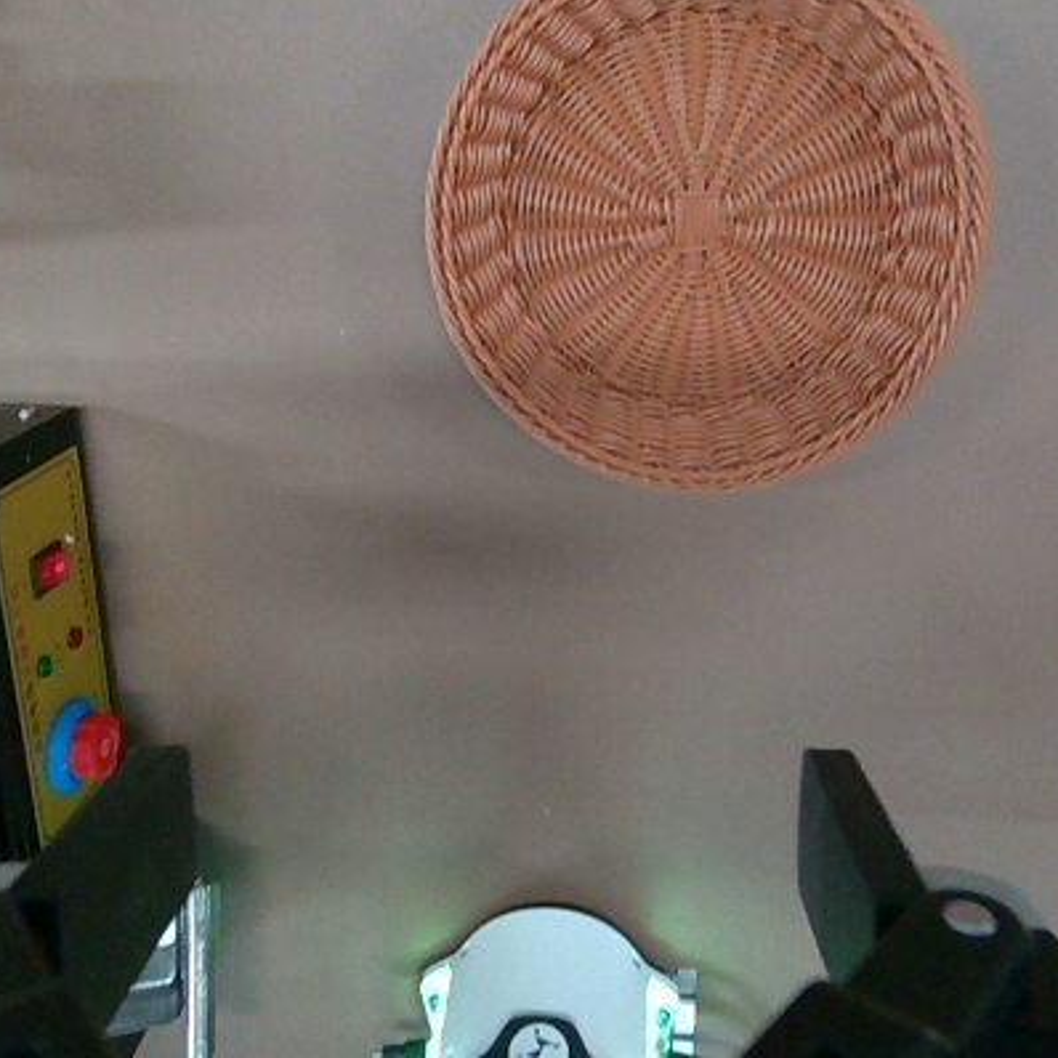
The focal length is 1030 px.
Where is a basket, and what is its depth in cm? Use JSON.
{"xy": [708, 192], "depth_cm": 57.3}
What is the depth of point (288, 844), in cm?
73.1
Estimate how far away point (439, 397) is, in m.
0.630
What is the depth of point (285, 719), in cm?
70.1
